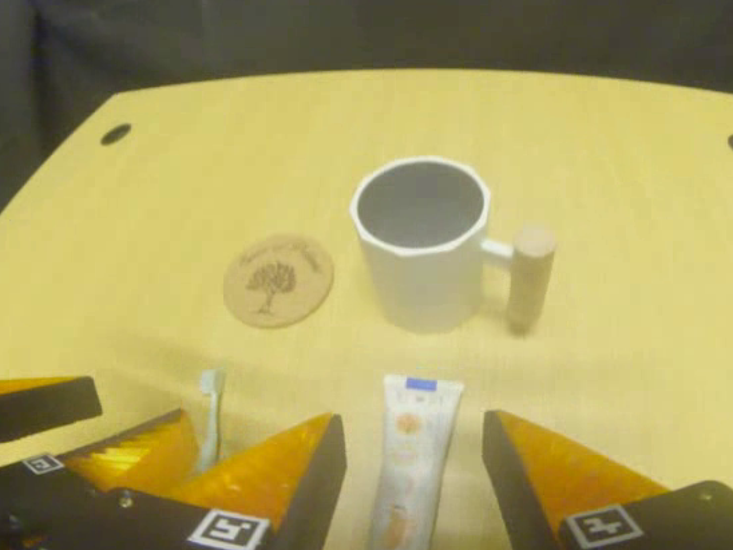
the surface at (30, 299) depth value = 14 inches
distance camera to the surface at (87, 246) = 15 inches
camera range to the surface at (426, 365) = 11 inches
